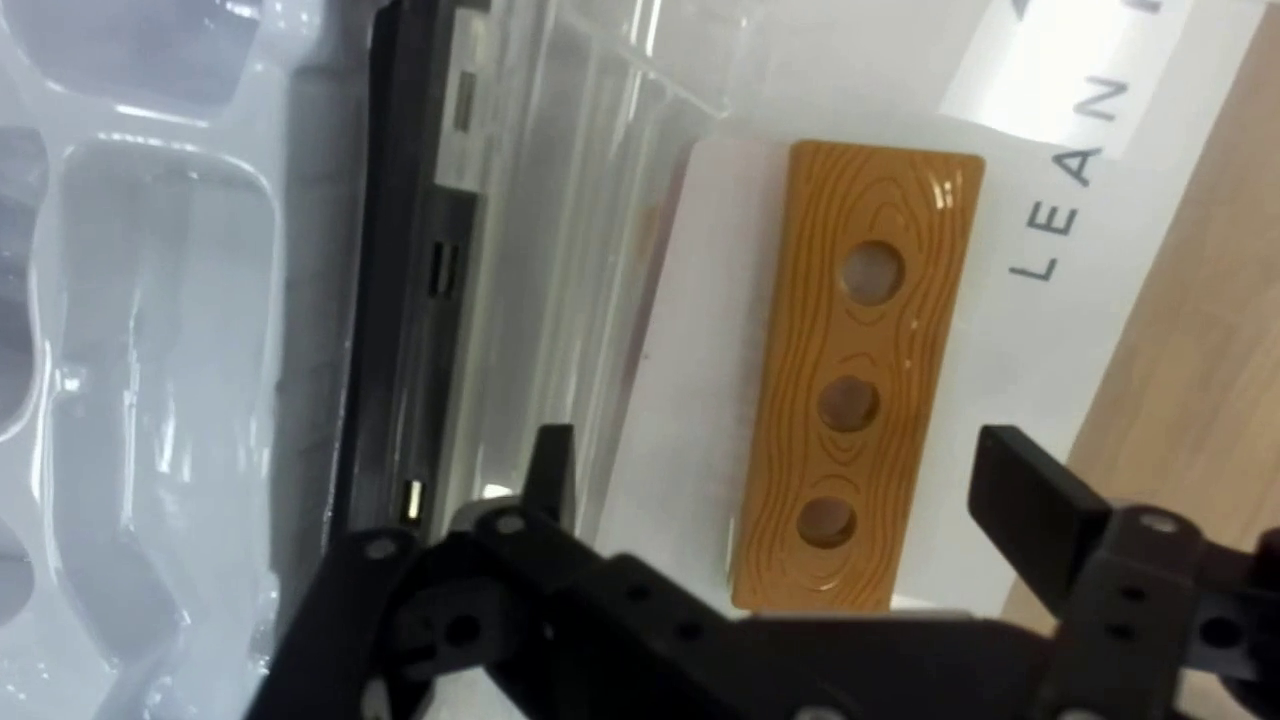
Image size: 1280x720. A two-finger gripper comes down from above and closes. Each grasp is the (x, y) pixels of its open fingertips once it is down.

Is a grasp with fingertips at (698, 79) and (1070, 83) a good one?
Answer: No

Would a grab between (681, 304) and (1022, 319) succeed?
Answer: Yes

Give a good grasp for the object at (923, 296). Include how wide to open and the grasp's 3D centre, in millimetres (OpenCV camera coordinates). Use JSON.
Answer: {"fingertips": [[707, 333], [962, 463]], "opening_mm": 72, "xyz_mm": [47, 9, 173]}

